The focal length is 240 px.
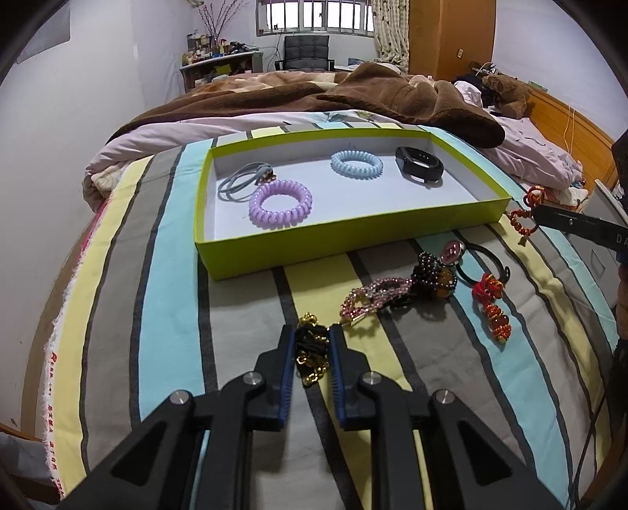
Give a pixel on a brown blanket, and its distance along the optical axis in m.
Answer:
[353, 94], 0.528 m

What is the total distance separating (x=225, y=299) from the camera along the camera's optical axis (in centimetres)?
14.2

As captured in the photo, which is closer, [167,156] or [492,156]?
[167,156]

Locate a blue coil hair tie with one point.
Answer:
(356, 164)

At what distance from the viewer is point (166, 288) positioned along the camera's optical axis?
0.145m

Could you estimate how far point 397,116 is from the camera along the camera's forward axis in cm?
47.7

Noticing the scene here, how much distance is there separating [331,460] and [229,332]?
8.8cm

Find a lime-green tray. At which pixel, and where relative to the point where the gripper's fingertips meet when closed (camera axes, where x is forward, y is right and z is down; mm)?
(345, 232), offset (15, 22, -58)

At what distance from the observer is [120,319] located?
127 millimetres

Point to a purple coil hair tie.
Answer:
[281, 203]

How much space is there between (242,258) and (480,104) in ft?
4.303

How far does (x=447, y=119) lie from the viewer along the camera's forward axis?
0.425m

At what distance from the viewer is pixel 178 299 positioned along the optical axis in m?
0.140

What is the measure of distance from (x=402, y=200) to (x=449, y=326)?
4.85 inches

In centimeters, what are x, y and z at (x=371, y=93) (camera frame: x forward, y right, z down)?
(55.0, 17.9, -51.5)

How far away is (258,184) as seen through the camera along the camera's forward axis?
0.214m

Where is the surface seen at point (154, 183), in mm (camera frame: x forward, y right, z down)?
(234, -190, -105)

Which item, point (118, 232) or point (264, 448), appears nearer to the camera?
point (264, 448)

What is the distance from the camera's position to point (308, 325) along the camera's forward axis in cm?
12.4

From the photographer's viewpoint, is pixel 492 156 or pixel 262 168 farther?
pixel 492 156

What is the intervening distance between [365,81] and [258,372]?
0.837 meters

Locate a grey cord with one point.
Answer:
(240, 181)

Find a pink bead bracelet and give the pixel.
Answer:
[373,298]
